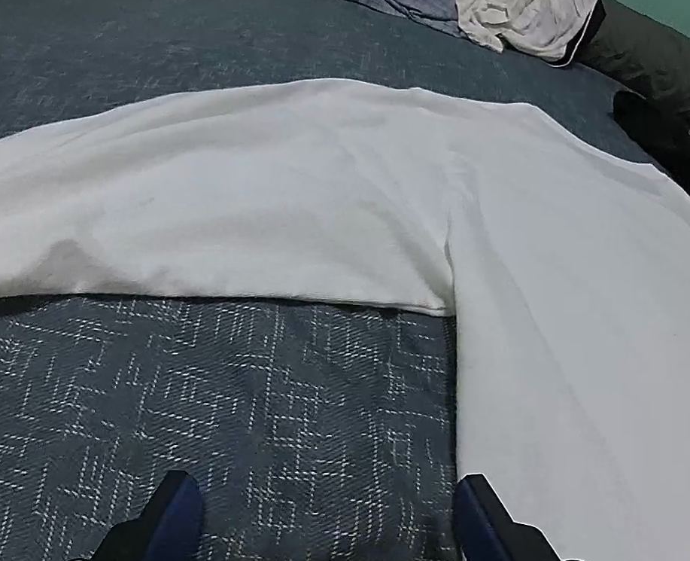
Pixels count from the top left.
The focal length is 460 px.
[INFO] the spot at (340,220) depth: 19.5 cm.
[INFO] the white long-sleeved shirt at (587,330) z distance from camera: 20.5 cm.
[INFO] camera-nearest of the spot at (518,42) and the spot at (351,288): The spot at (351,288).
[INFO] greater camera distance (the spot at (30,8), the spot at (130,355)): The spot at (30,8).
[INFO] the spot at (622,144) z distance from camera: 49.5 cm.
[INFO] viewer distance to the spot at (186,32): 35.6 cm.
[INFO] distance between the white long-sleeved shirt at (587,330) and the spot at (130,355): 19.9 cm.
